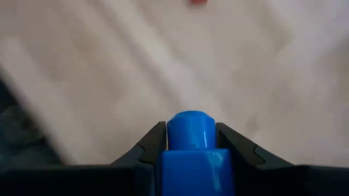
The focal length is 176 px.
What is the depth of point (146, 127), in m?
0.274
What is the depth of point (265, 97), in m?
0.300
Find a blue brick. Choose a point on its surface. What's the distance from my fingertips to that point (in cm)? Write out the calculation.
Where the fingertips would meet: at (192, 128), depth ≈ 10.9 cm
Blue brick: at (191, 142), depth ≈ 8.1 cm
Ahead = object depth − fingertip depth = 8.1 − 10.9 = -2.8 cm
Right of the fingertips ≈ -0.3 cm
Down from the fingertips ≈ 0.2 cm
Straight-line distance = √(ahead² + right² + down²) = √((-2.8)² + (-0.3)² + 0.2²) = 2.8 cm
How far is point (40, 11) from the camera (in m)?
0.280
